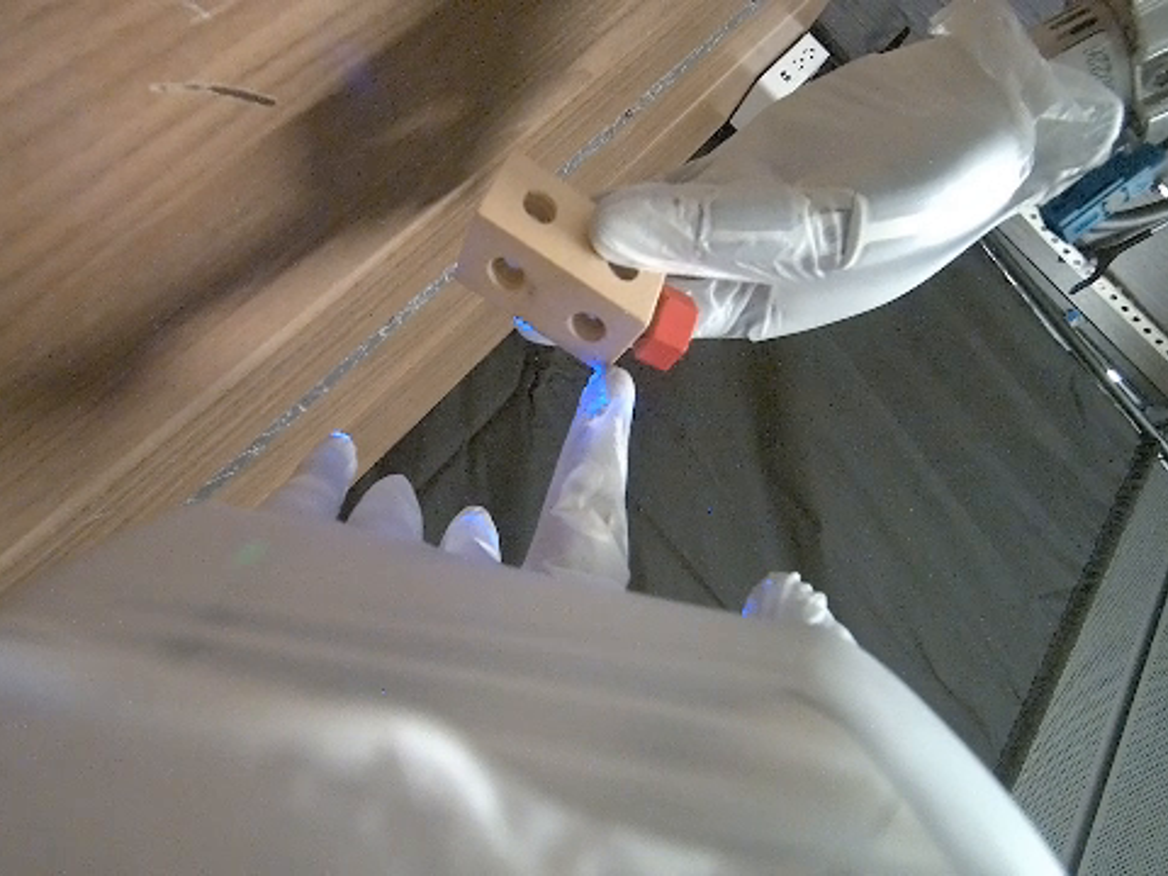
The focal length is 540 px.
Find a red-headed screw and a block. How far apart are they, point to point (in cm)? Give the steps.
Red-headed screw: pixel (665, 334), depth: about 16.8 cm
Block: pixel (556, 259), depth: about 15.6 cm
Difference across the image: about 3.9 cm
Depth difference = 16.8 - 15.6 = 1.2 cm
Straight-line distance = sqrt(difference across the image^2 + depth difference^2) = sqrt(3.9^2 + 1.2^2) = 4.1 cm
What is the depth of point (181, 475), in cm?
26.2
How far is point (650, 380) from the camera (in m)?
0.673
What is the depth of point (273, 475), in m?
0.361
